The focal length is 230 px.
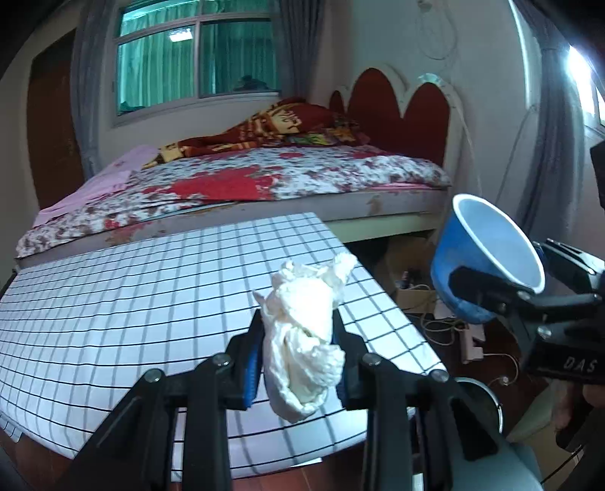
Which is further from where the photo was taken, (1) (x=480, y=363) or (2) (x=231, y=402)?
(1) (x=480, y=363)

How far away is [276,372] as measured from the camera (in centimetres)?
7.4

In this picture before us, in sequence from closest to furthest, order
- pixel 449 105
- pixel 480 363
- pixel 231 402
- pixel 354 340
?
pixel 231 402, pixel 354 340, pixel 480 363, pixel 449 105

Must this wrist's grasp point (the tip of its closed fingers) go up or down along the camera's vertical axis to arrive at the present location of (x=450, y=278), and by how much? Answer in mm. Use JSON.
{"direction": "up", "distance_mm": 22}

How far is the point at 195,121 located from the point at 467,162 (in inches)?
77.66

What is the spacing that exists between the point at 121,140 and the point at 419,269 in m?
2.45

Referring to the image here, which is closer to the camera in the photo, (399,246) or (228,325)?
(228,325)

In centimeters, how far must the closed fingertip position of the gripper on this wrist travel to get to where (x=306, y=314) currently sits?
4.2

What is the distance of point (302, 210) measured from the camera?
2.303 ft

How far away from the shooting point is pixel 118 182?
78.4 centimetres

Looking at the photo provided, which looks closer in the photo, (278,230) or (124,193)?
(278,230)

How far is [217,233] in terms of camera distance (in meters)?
0.55

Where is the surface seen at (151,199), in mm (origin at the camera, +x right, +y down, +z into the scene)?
(-426, -171, 576)

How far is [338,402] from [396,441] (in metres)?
0.21

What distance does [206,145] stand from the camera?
1365 millimetres

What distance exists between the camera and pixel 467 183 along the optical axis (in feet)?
2.54

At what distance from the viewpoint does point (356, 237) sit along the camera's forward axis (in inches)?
33.14

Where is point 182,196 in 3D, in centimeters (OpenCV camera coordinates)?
(-32.2, -17.3, 59.1)

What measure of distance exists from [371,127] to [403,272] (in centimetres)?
95.8

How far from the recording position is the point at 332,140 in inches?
51.21

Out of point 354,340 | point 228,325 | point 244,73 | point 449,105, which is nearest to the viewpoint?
point 354,340

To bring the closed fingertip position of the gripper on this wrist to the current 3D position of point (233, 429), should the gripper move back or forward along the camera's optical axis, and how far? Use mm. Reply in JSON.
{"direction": "forward", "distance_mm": 61}

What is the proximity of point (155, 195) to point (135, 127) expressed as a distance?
1606 mm

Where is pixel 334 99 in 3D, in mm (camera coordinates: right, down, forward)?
(339, -1362, 1646)

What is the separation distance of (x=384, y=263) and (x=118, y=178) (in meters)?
1.37

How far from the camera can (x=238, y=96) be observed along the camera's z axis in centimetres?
162.4

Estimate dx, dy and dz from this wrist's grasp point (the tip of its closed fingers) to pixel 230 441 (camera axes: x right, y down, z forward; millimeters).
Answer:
(-68, 158, 48)
